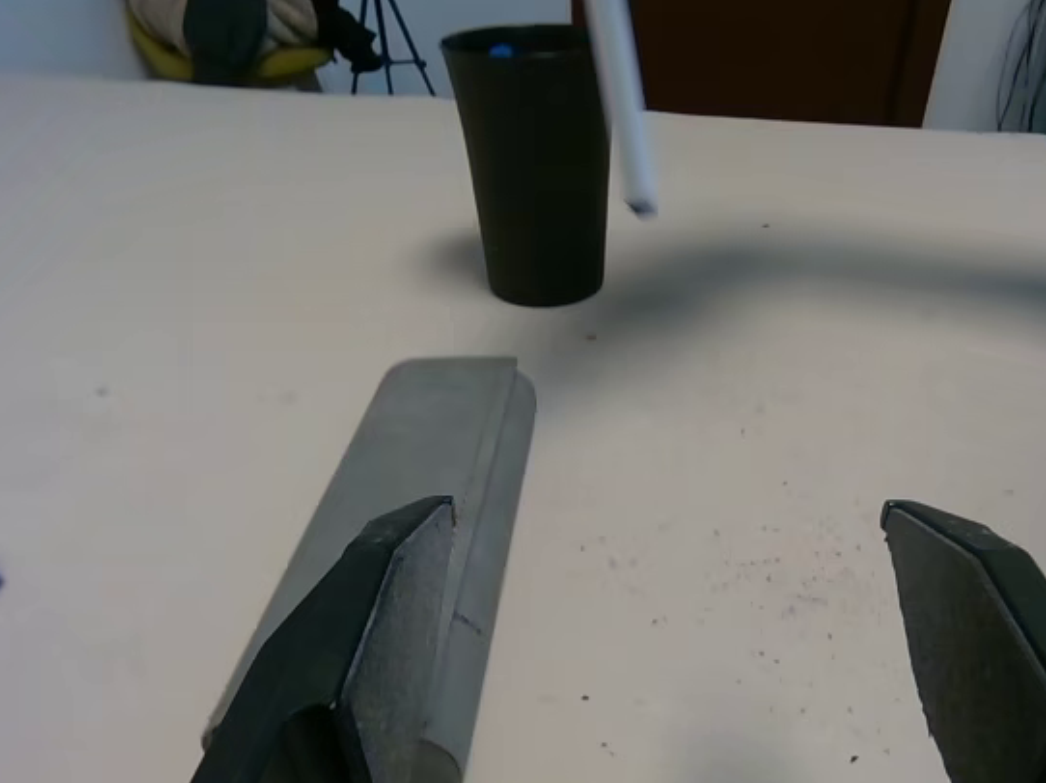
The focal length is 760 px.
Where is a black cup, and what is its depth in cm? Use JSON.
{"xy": [525, 78], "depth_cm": 30.1}
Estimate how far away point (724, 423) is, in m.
0.291
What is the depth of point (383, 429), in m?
0.248
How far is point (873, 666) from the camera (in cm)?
20.0
